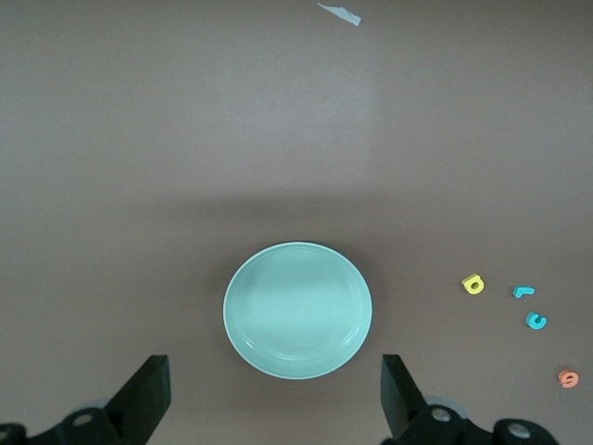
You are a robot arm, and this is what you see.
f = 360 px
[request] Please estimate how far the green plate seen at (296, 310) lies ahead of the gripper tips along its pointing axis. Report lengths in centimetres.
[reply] About 32.9 centimeters
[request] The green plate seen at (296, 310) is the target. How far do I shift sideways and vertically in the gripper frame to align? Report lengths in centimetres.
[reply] Right 0.6 centimeters; down 8.3 centimeters
